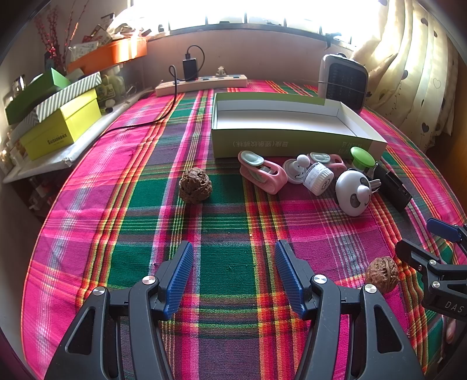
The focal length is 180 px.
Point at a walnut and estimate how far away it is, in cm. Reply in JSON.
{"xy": [195, 186], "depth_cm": 13.6}
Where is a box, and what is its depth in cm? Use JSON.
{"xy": [313, 131], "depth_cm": 16.8}
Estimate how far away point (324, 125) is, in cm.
25.7
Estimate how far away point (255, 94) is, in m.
0.265
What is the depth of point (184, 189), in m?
0.138
